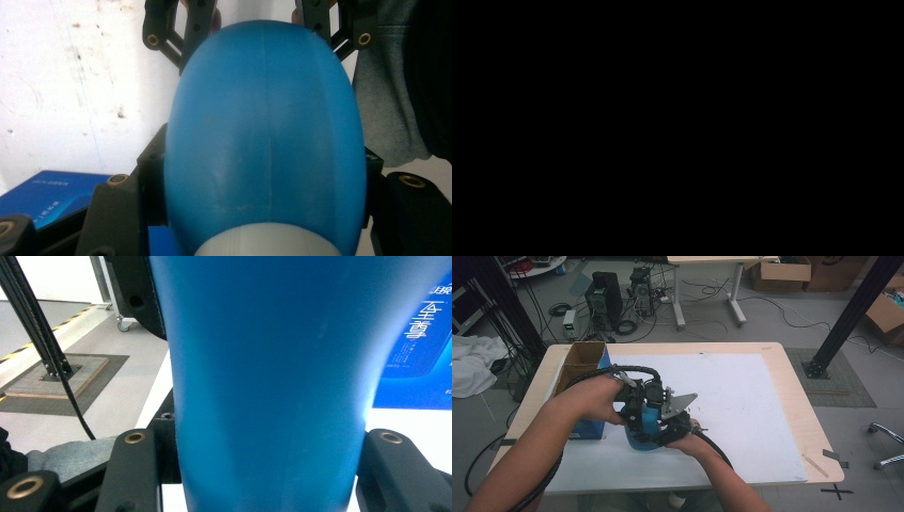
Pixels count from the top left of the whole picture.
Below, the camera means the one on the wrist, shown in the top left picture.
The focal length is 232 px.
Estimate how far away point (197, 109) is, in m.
0.068
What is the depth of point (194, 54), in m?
0.081
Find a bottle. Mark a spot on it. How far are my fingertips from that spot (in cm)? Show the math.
Where the fingertips would meet: pixel (246, 143), depth ~ 11.4 cm
Bottle: pixel (263, 132), depth ~ 6.3 cm
Forward = object depth - fingertip depth = 6.3 - 11.4 = -5.1 cm
Right of the fingertips ~ 0.1 cm
Down from the fingertips ~ -0.6 cm
Straight-line distance = sqrt(forward**2 + right**2 + down**2) = sqrt((-5.1)**2 + 0.1**2 + (-0.6)**2) = 5.1 cm
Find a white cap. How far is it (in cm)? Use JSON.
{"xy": [267, 241], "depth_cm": 5.4}
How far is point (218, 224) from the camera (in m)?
0.062
